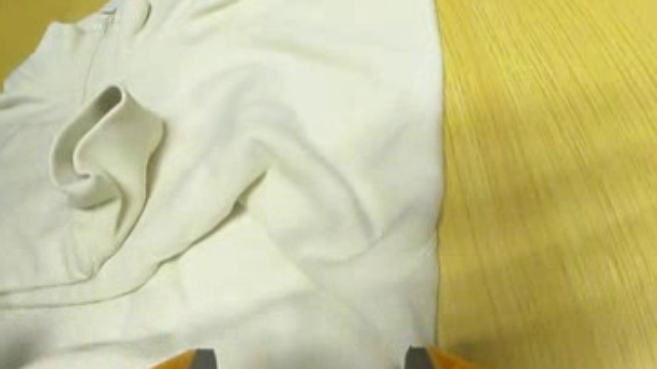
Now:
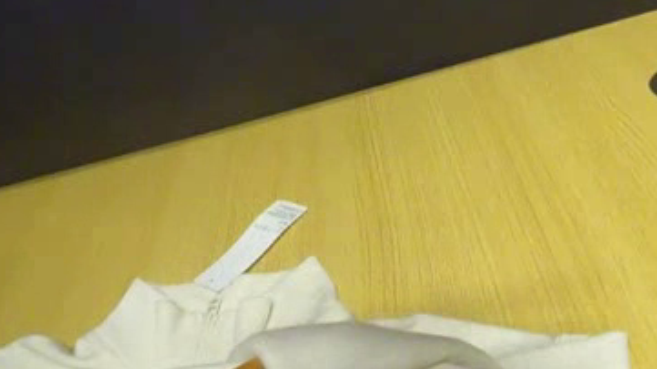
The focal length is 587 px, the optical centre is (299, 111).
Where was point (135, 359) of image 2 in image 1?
[46, 78]
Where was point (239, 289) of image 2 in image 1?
[128, 3]
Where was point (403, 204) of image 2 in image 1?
out of view
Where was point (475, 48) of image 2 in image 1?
out of view
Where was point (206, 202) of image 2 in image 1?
out of view
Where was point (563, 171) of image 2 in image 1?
out of view
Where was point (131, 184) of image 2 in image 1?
out of view
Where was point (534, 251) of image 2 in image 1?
out of view
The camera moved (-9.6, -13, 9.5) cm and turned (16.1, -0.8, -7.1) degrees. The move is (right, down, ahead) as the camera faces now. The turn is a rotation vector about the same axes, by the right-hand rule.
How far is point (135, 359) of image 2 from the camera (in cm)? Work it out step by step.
Same point in image 1: (46, 78)
Lens distortion: too large to triangulate
Depth ≈ 39.4 cm
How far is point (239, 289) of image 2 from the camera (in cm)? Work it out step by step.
Same point in image 1: (128, 3)
Lens distortion: too large to triangulate
Depth ≈ 43.4 cm
